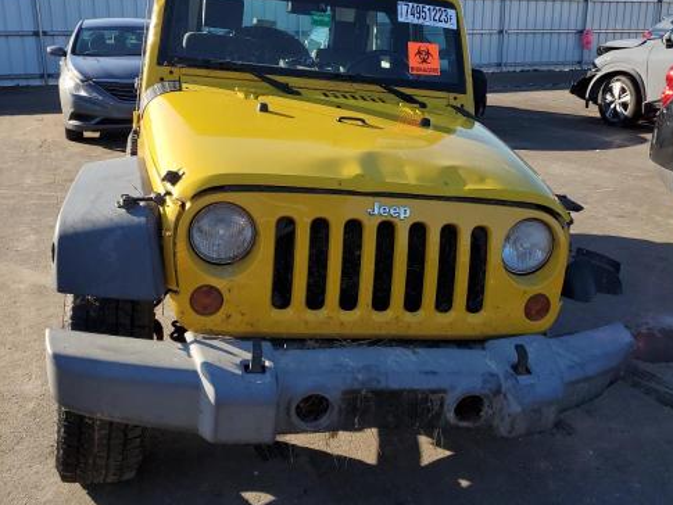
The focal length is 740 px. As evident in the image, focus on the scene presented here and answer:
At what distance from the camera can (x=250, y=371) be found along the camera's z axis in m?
2.32

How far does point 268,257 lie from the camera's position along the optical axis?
2531 mm

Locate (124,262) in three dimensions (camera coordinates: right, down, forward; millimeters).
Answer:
(-715, 35, 2489)

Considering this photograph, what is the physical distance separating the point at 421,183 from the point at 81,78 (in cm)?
786

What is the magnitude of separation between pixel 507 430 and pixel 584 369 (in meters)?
0.39

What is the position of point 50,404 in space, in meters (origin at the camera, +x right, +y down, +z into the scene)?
(-1.34, 0.71, 3.48)

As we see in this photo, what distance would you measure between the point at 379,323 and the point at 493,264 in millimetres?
471

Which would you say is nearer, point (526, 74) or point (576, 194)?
point (576, 194)

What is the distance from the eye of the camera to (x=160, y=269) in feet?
8.25

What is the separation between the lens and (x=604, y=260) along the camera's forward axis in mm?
3165

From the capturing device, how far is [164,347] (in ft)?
7.92

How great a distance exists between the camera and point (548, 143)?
34.4 ft

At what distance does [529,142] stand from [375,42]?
22.7ft

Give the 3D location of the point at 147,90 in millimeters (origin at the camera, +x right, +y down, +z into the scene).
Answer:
(-973, -834, 3780)

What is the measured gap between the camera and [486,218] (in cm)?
267

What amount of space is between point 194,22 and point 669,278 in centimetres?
379

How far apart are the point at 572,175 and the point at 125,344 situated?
7.12 metres

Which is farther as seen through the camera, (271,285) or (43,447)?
(43,447)

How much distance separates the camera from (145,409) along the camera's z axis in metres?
2.29

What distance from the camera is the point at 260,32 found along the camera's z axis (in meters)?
4.00

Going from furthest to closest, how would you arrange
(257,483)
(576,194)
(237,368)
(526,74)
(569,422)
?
(526,74) > (576,194) > (569,422) > (257,483) > (237,368)

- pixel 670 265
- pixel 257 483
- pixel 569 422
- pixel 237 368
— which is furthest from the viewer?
pixel 670 265

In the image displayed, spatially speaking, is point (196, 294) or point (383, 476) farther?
point (383, 476)
